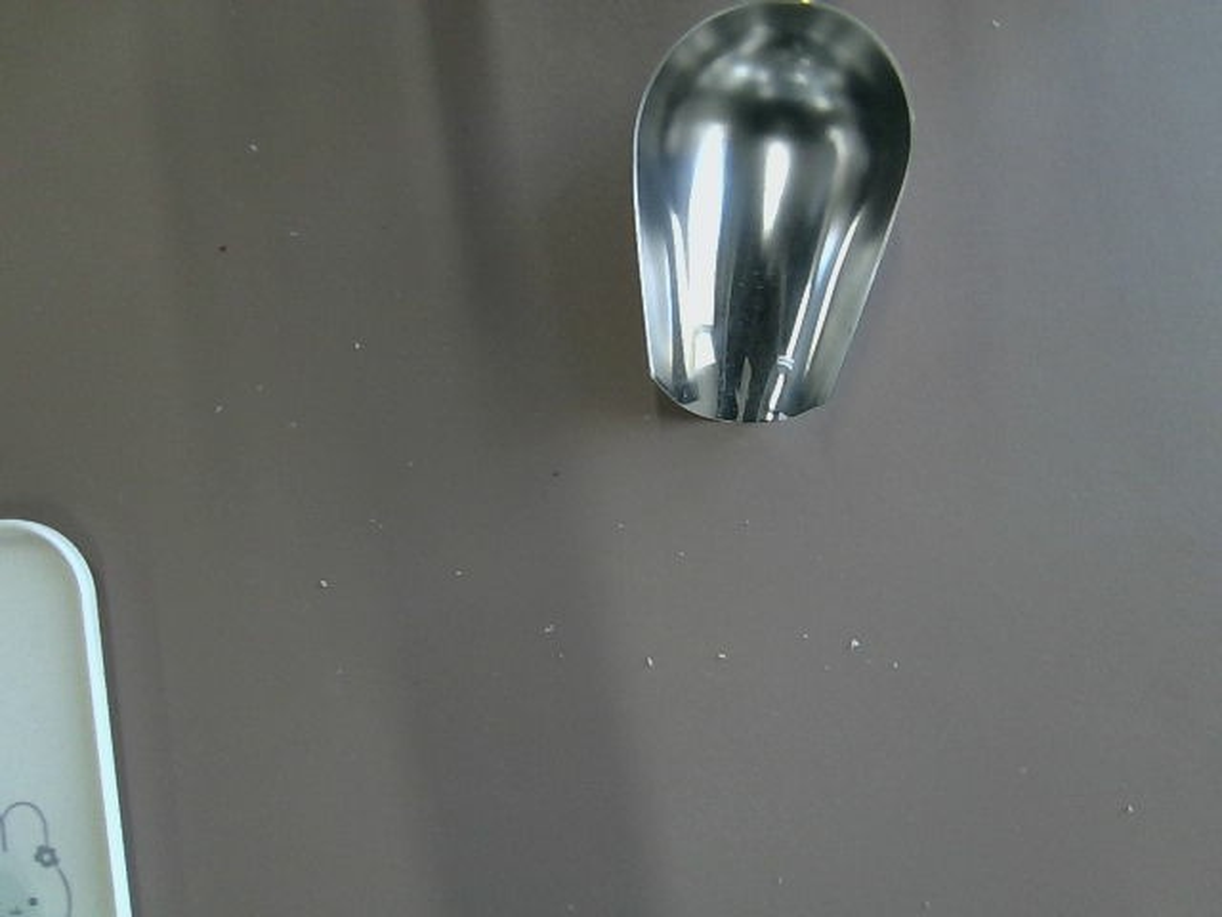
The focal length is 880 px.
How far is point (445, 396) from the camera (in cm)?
36.0
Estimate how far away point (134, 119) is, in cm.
37.0
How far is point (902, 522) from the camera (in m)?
0.345
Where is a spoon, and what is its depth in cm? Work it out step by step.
Position in the image: (774, 123)
Opposite edges: (636, 212), (894, 212)
Apparent span = 894 − 636 = 258 px
Real span ≈ 9.2 cm
Depth = focal length × real span ÷ apparent span = 880 × 9.2 ÷ 258 = 31.4 cm
